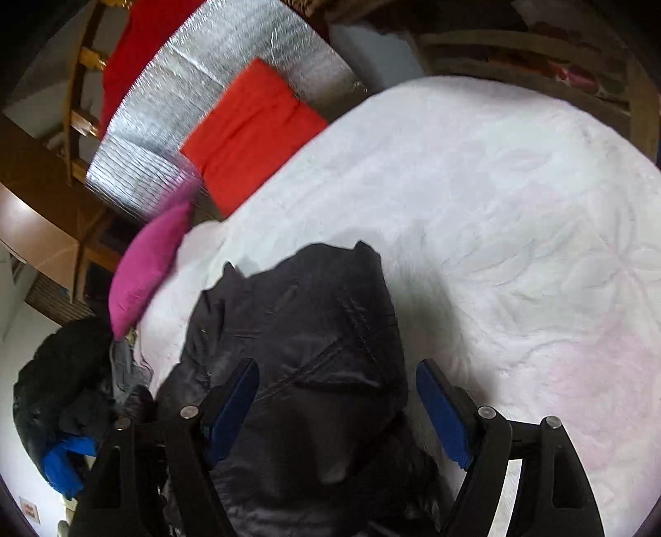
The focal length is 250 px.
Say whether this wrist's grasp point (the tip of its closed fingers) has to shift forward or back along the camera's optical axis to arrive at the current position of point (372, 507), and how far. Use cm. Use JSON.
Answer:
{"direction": "back", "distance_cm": 2.6}

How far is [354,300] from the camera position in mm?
168

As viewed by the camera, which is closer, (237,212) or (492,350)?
(492,350)

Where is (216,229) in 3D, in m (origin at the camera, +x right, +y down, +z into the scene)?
(-0.307, -0.161, 0.600)

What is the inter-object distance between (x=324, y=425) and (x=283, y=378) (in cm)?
5.4

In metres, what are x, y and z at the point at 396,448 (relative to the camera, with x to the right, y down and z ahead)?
(0.037, 0.092, 0.125)

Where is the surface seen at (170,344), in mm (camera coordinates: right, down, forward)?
(-415, 137, 540)

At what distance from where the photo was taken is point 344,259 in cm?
19.2

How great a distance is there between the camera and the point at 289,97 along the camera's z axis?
1.700 ft

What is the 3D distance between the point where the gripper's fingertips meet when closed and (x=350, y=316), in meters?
0.043

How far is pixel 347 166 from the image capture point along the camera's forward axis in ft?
1.087

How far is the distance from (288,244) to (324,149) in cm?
22.2

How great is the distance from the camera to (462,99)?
0.240m

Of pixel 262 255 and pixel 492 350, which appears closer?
pixel 492 350

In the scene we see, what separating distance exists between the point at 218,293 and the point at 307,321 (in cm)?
24.6

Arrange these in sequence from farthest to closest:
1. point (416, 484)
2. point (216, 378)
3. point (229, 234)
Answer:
point (229, 234) → point (216, 378) → point (416, 484)

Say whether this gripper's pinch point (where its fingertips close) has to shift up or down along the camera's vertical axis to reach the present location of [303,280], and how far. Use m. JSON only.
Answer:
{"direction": "up", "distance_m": 0.045}

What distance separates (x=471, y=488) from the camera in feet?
0.132

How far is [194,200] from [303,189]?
68.2 centimetres

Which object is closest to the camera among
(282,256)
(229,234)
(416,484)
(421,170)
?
(416,484)

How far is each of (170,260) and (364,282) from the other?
60.2 cm

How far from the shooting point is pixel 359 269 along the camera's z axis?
0.178 m

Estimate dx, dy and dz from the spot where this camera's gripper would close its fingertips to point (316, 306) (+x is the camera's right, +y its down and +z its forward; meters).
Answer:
(-0.014, -0.025, 0.063)

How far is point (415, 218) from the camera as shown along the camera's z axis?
21.3cm

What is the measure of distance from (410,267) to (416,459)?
0.140 m

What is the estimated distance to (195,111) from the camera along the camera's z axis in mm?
570

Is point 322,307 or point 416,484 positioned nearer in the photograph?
point 416,484
